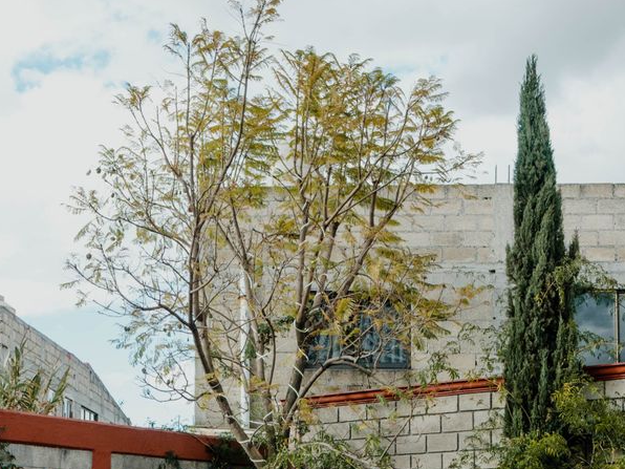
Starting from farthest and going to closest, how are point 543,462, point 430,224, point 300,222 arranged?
point 430,224 > point 300,222 > point 543,462

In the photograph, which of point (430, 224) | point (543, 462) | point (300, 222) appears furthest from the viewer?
point (430, 224)

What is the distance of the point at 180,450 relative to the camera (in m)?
12.9

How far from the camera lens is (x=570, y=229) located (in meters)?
17.0

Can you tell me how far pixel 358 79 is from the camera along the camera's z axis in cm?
1339

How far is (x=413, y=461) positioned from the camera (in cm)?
1305

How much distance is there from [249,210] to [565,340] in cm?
585

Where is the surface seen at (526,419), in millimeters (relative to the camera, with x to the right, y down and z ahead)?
(2178, 1875, 12324)

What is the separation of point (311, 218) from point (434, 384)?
2.39m

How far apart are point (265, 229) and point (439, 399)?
2.85 metres

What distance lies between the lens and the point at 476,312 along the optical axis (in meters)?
16.8

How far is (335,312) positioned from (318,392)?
381cm

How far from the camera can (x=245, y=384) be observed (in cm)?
1316

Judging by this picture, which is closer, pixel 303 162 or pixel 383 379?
pixel 303 162

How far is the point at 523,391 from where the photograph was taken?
12339 millimetres

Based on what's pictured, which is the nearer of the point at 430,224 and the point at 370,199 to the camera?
the point at 370,199

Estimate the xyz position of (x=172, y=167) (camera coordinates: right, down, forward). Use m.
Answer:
(-1.55, -0.74, 13.42)

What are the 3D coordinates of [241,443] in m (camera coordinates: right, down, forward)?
(-0.76, 2.24, 13.02)

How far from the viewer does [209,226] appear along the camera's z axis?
1418cm

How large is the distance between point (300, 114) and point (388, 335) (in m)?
2.64

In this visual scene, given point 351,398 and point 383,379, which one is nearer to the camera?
point 351,398

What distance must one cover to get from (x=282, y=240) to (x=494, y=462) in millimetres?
3496

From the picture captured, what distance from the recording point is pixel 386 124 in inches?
536
